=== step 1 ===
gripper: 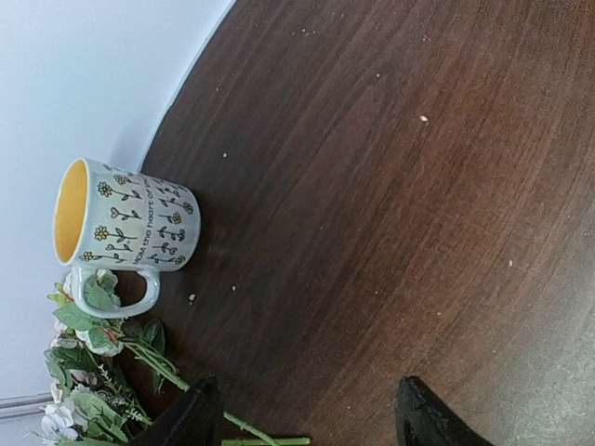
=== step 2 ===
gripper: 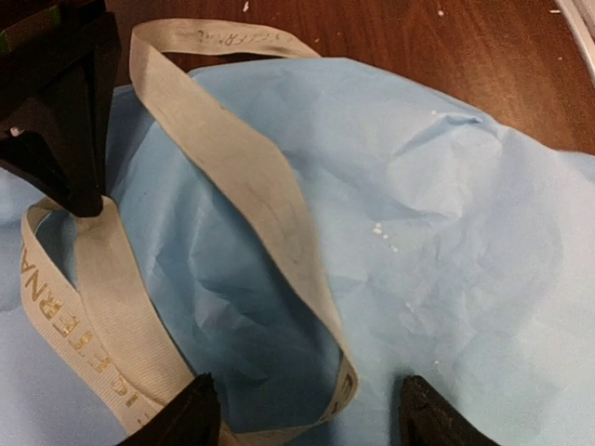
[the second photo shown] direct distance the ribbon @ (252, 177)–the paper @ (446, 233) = 7 centimeters.
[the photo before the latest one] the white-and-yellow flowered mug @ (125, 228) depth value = 21 centimeters.
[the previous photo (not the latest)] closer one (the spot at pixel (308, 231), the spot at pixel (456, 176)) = The spot at pixel (456, 176).
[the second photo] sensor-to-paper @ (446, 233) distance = 9 centimeters.
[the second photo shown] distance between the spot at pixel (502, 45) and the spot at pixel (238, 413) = 20 centimeters.
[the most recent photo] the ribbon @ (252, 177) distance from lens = 10 centimeters.
